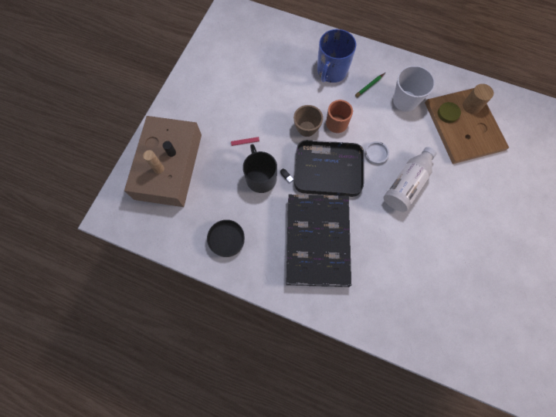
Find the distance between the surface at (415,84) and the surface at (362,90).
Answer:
about 12.9 cm
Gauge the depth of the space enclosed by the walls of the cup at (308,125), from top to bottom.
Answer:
about 4.9 cm
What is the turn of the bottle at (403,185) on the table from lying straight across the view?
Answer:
about 54°
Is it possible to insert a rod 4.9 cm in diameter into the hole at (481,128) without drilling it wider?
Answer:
no
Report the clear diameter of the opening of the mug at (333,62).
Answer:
about 8.3 cm
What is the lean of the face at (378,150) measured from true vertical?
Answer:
about 89°
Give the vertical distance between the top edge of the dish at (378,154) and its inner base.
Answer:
about 0.8 cm
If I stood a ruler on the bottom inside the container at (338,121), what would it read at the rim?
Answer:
about 5.5 cm
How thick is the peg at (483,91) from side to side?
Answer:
about 4.5 cm
